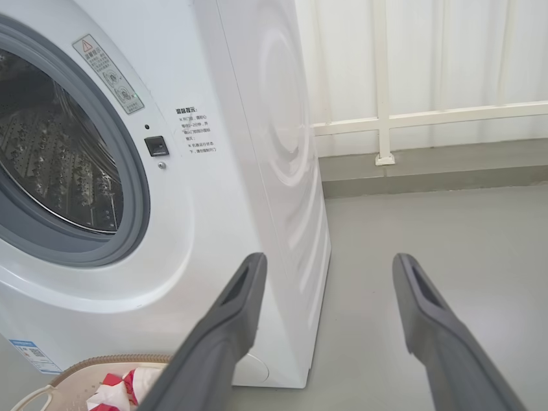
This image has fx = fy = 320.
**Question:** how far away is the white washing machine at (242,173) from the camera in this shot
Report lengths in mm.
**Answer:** 362 millimeters or so.

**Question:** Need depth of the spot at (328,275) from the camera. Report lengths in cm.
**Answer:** Close to 82 centimeters.

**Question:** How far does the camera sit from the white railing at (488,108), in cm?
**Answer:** The white railing at (488,108) sits about 108 centimeters away.

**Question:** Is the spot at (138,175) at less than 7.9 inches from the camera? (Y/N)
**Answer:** N.

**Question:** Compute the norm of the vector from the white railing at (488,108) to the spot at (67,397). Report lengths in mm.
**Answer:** ~1405 millimeters

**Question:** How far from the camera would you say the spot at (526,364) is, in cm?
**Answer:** Roughly 48 centimeters from the viewpoint.

